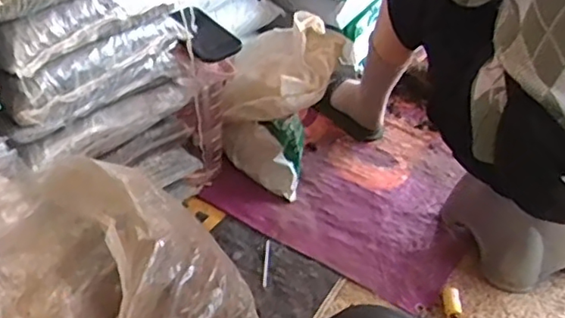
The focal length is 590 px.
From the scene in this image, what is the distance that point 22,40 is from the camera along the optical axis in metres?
0.71

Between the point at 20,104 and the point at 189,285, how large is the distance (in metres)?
0.30

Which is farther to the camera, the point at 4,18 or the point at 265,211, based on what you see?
the point at 265,211

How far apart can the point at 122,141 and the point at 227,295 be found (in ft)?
0.92

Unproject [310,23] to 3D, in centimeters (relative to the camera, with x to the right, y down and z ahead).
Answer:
(5.3, -25.7, 113.7)

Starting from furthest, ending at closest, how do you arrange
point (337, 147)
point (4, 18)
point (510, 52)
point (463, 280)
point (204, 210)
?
1. point (337, 147)
2. point (204, 210)
3. point (463, 280)
4. point (510, 52)
5. point (4, 18)

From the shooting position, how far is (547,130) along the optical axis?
2.576 feet

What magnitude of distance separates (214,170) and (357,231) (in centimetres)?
31.1

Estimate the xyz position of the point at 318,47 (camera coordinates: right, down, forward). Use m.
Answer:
(0.063, -0.193, 1.032)

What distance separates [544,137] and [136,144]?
0.61 meters

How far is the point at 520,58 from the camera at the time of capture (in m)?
0.79

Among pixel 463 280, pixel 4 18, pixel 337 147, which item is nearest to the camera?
pixel 4 18

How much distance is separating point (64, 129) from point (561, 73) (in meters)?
0.67

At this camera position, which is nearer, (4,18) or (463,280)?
(4,18)

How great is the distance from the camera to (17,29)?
0.71 m

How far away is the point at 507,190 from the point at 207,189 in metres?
0.56

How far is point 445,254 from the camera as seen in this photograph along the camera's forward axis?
3.406 ft

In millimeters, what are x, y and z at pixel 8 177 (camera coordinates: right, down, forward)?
(-337, 24, 737)

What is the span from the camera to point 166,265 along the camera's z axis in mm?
723

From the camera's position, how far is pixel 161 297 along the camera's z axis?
28.78 inches

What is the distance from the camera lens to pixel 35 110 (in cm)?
72.3

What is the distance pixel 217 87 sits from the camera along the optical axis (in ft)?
3.58
